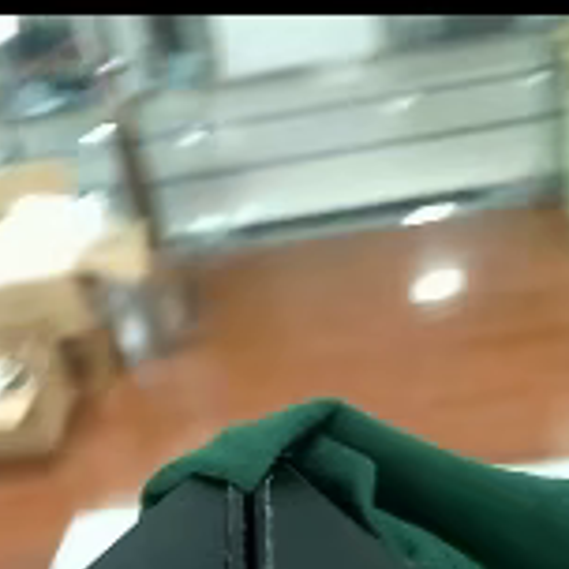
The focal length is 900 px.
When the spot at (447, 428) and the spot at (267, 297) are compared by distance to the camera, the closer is the spot at (447, 428).
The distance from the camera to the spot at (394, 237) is 1.50 m.
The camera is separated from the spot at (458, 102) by 1.49 m.
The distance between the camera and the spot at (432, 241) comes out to 1.47 m.
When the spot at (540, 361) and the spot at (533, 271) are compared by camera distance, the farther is the spot at (533, 271).
